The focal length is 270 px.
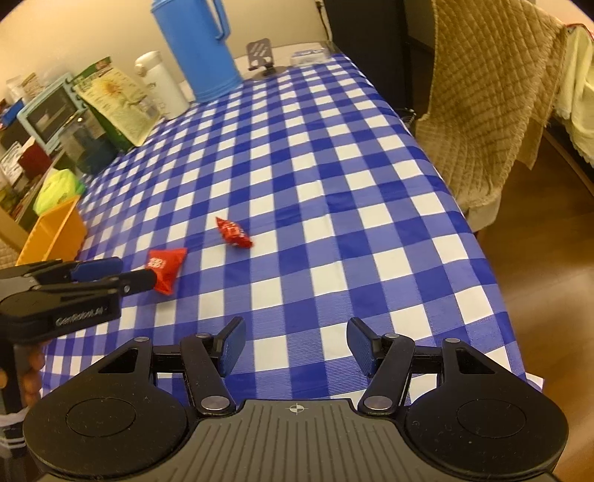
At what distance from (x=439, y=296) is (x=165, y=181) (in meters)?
0.409

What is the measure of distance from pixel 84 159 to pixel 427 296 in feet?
2.441

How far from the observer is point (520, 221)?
0.959 meters

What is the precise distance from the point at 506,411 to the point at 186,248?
31.5cm

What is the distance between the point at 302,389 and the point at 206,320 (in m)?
0.110

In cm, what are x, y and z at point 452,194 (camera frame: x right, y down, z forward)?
(41.5, -16.6, 63.9)

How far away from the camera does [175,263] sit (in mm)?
280

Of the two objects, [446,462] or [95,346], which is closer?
[446,462]

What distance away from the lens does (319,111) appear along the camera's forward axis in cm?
39.2

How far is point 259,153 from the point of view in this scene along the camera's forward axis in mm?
366

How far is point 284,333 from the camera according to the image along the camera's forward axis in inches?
8.64

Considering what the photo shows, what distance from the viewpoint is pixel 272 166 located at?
1.119 ft

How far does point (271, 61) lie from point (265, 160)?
34.8cm

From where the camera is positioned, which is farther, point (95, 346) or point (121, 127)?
point (121, 127)

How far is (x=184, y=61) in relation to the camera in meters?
0.484

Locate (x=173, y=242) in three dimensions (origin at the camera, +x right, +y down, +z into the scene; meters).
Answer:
(-0.147, -0.018, 0.315)

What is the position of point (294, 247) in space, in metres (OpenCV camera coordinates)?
(-0.001, -0.009, 0.262)

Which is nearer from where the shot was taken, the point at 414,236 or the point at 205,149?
the point at 414,236

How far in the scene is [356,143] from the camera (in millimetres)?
325

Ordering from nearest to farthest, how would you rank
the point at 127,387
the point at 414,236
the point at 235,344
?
1. the point at 127,387
2. the point at 235,344
3. the point at 414,236

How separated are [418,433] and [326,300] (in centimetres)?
18.1

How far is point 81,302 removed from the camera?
5.06 inches

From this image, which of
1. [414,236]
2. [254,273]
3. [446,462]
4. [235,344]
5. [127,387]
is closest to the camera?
[446,462]
